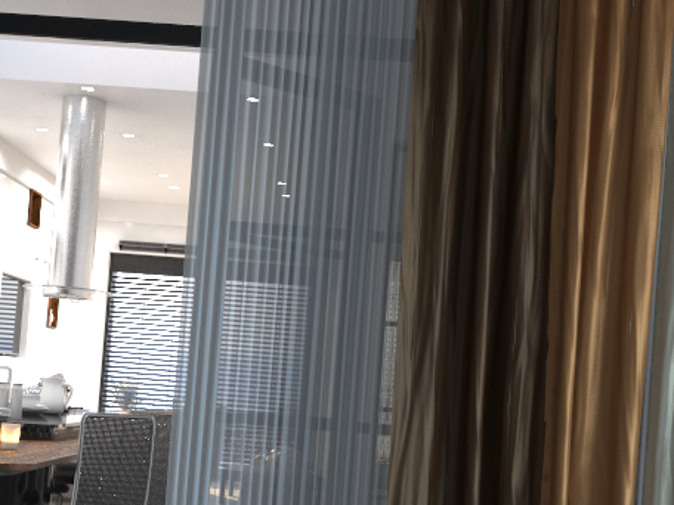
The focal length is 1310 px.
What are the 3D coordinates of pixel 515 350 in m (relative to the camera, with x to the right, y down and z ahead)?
(0.43, 0.24, 3.15)

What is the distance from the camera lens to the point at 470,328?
314 cm

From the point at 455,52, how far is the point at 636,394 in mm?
928

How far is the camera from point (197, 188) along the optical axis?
10.7 feet

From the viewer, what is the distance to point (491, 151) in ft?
10.4

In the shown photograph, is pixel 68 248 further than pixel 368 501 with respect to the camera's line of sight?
Yes

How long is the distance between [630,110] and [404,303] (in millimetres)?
750

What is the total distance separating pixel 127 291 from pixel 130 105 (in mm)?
6260

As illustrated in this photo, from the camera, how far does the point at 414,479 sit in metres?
3.04

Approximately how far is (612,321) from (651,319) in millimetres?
103

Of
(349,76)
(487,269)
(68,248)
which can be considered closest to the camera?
(487,269)

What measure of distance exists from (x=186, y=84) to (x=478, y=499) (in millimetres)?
7201

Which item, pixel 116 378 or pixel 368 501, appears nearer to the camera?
pixel 368 501

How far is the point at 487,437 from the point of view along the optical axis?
3.16 metres

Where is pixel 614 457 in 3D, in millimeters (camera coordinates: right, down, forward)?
(661, 489, 3114)

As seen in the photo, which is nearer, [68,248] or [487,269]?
[487,269]

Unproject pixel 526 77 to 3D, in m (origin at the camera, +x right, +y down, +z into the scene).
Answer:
(0.46, -0.42, 3.22)

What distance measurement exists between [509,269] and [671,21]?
73 cm

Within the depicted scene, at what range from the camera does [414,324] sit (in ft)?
10.2

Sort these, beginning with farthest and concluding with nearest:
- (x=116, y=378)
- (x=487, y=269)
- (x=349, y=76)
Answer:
(x=116, y=378), (x=349, y=76), (x=487, y=269)

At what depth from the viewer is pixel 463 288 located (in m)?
3.17

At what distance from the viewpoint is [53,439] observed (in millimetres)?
7373

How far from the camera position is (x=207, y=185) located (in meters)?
3.27
